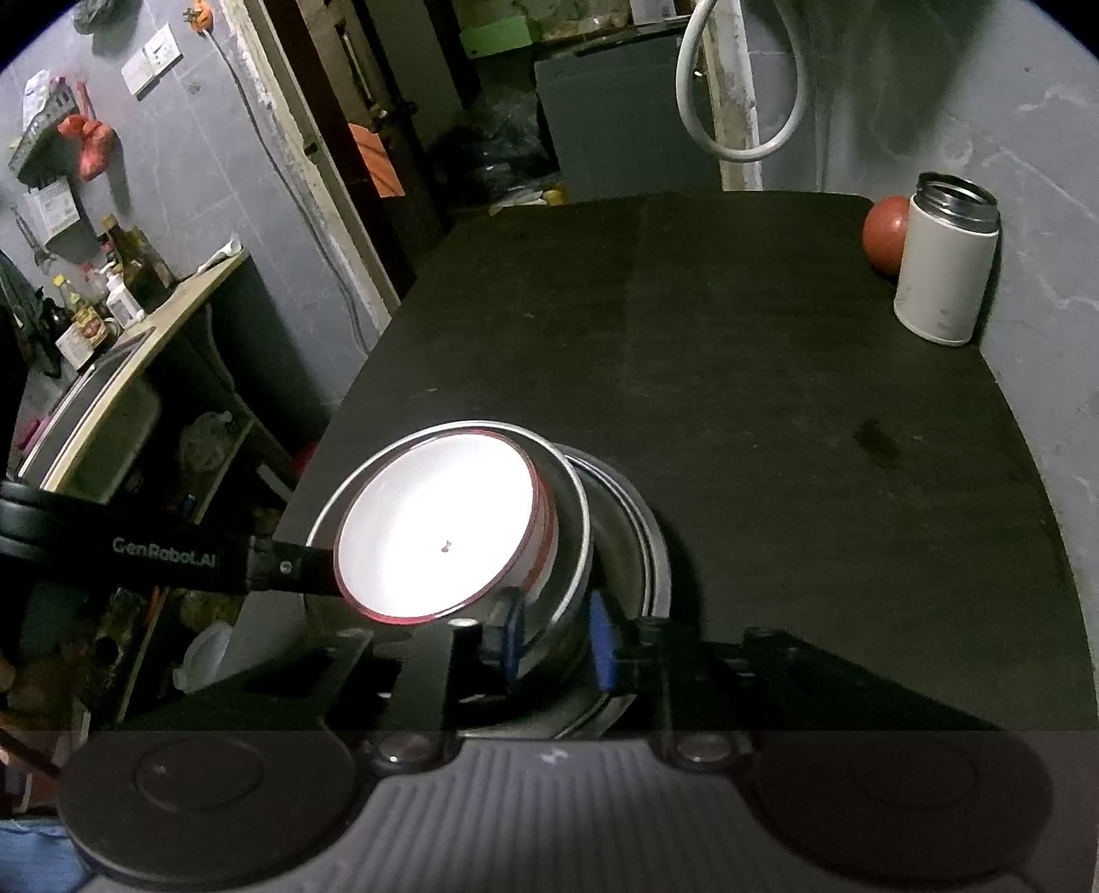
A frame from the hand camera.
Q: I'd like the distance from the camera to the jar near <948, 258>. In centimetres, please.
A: 23.9 cm, roughly.
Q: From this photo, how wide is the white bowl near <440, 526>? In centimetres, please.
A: I'd estimate 7.7 cm.
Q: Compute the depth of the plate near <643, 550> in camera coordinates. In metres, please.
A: About 0.194 m from the camera.
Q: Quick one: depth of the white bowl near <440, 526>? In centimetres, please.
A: Around 17.5 cm.
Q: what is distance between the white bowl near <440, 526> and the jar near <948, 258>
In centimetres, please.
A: approx 34.4 cm
